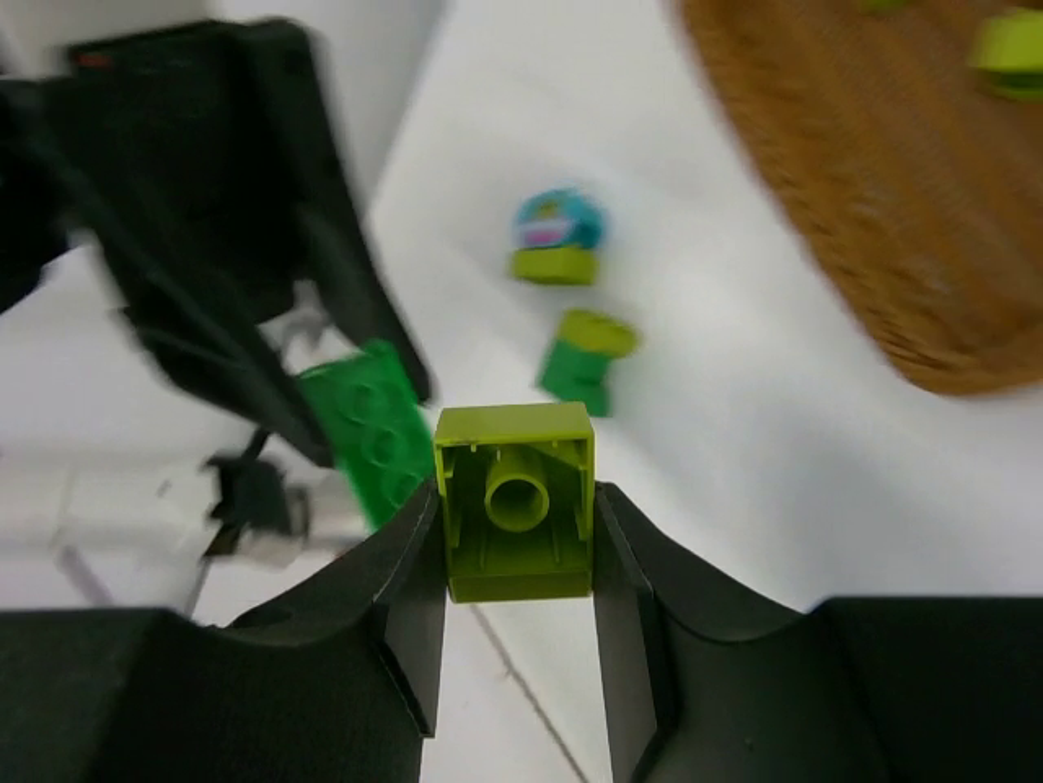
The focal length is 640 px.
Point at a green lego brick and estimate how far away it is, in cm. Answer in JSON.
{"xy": [512, 464], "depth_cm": 13.1}
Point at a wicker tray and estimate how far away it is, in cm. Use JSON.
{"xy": [906, 172], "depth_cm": 30.2}
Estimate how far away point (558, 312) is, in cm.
47.8
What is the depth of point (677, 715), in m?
0.066
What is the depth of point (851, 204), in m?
0.313
